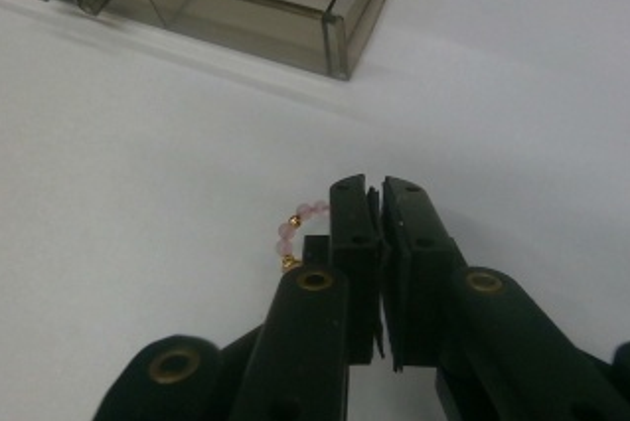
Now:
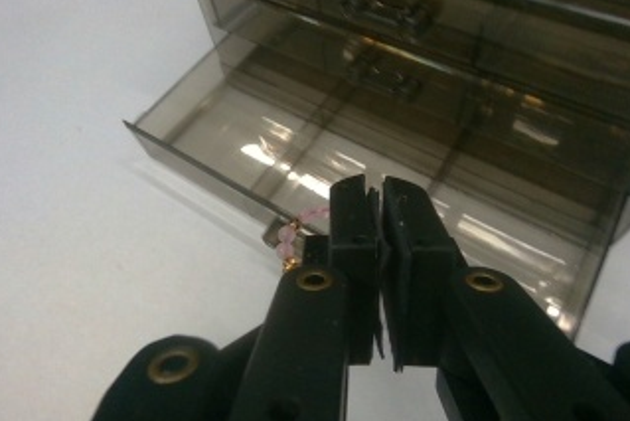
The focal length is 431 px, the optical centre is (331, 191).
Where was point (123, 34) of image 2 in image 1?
out of view
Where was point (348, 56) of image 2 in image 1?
out of view
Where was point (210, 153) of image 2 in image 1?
out of view
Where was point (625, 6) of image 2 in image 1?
out of view
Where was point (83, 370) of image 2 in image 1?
out of view
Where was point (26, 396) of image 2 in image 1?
out of view
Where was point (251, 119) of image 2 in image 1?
out of view
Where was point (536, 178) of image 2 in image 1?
out of view
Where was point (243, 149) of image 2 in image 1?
out of view
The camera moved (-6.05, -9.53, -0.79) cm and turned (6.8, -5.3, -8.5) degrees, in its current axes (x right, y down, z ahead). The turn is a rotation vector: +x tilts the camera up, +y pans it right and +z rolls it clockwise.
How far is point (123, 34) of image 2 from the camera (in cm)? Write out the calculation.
In image 1: out of view, so can't triangulate
Depth by eye ≈ 31.0 cm
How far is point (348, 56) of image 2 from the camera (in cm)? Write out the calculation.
In image 1: out of view, so can't triangulate
Depth by eye ≈ 20.0 cm
